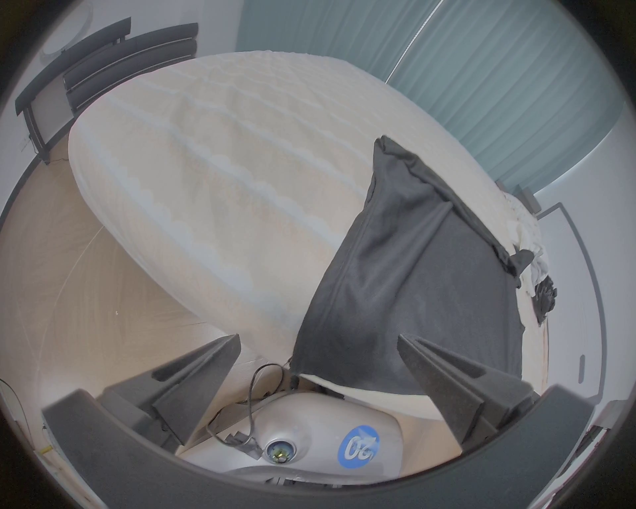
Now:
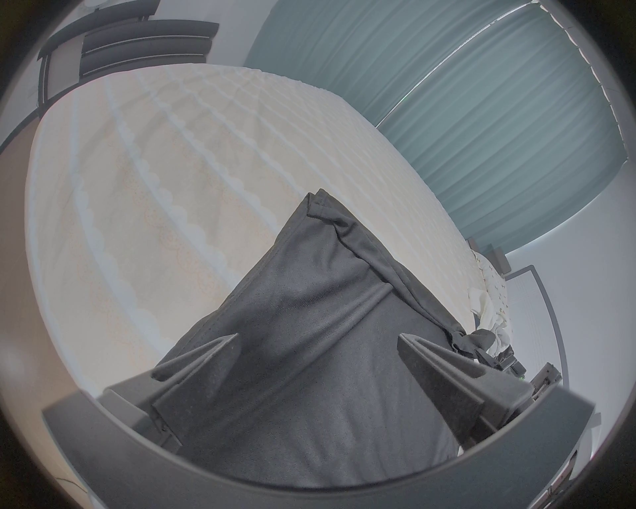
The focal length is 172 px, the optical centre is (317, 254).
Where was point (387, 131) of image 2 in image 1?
[397, 85]
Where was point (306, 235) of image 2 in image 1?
[390, 166]
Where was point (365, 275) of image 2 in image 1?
[433, 195]
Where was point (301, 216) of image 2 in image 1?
[381, 154]
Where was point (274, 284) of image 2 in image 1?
[388, 194]
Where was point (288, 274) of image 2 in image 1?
[392, 189]
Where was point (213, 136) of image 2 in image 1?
[287, 102]
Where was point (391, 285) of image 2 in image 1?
[451, 204]
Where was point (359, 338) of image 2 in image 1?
[444, 236]
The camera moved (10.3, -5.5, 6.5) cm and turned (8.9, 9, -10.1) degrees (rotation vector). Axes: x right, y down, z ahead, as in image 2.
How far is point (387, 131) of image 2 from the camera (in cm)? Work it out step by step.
Match in image 1: (397, 85)
Lens distortion: too large to triangulate
Estimated depth: about 116.2 cm
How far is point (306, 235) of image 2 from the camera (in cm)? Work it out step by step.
Match in image 1: (390, 166)
Lens distortion: too large to triangulate
Estimated depth: about 19.9 cm
